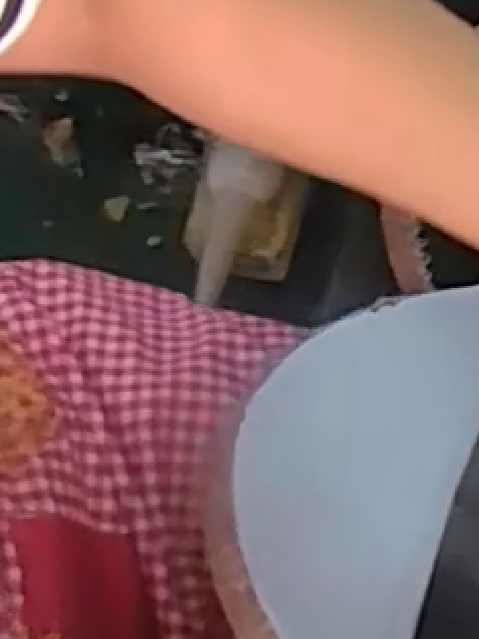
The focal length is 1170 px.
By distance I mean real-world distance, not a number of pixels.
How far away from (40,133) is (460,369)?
0.916 meters

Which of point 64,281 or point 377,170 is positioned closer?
point 377,170

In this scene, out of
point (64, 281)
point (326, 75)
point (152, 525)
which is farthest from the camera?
point (64, 281)

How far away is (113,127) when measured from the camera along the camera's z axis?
125.3 centimetres

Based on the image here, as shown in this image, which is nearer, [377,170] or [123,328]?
[377,170]

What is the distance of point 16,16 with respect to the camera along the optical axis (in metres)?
0.312

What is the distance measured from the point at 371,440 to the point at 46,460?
0.456 ft

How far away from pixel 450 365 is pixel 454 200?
0.105 metres

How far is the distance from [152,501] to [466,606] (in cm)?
17.0

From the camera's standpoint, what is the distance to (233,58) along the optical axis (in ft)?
1.079

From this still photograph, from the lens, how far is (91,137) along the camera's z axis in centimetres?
125.2

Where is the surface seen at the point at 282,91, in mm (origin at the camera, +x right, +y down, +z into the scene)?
(12, -65, 329)

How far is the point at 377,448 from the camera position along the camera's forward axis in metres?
0.413

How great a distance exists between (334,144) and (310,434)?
12.2 centimetres

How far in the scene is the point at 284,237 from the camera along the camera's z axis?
111.7cm

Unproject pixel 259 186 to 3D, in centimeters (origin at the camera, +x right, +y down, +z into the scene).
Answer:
(1.8, -12.2, 106.7)

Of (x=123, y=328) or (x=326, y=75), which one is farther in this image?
(x=123, y=328)

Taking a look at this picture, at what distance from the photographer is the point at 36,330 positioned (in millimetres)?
542

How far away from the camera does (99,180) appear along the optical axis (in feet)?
4.091

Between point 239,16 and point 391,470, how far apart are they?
17.3 cm

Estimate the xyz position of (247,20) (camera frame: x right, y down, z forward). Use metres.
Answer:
(0.002, -0.082, 0.318)

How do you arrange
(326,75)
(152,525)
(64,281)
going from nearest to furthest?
1. (326,75)
2. (152,525)
3. (64,281)

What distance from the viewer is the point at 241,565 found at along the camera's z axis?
40.7cm
